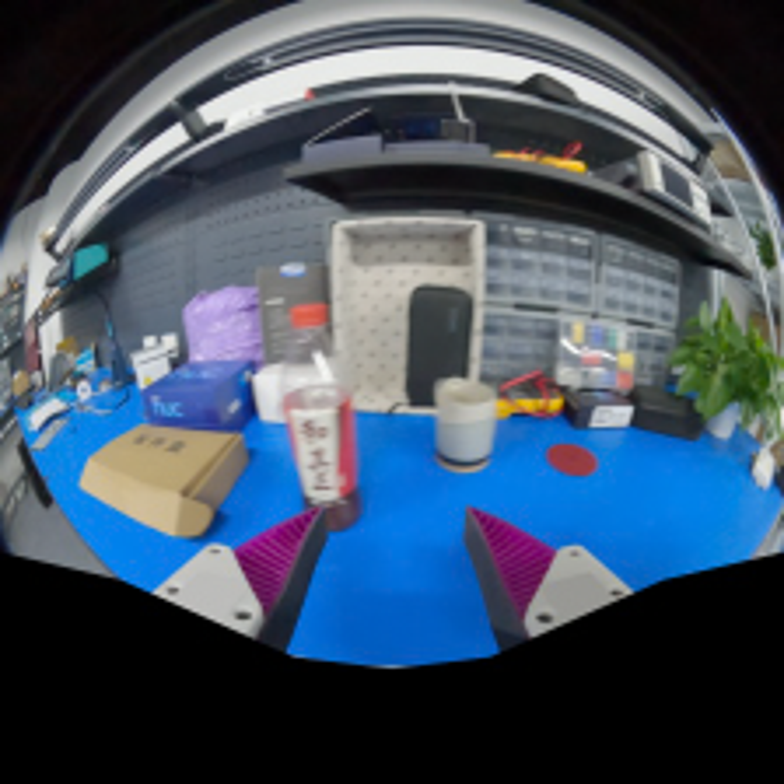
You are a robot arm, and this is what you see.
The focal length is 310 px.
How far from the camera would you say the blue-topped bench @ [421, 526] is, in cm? 36.1 cm
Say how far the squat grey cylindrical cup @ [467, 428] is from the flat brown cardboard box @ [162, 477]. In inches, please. 17.6 in
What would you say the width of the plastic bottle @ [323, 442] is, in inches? 2.5 in
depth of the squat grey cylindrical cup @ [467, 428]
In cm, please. 43.7 cm
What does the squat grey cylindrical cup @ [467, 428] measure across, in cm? 9.1 cm
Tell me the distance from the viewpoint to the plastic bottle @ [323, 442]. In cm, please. 30.4 cm
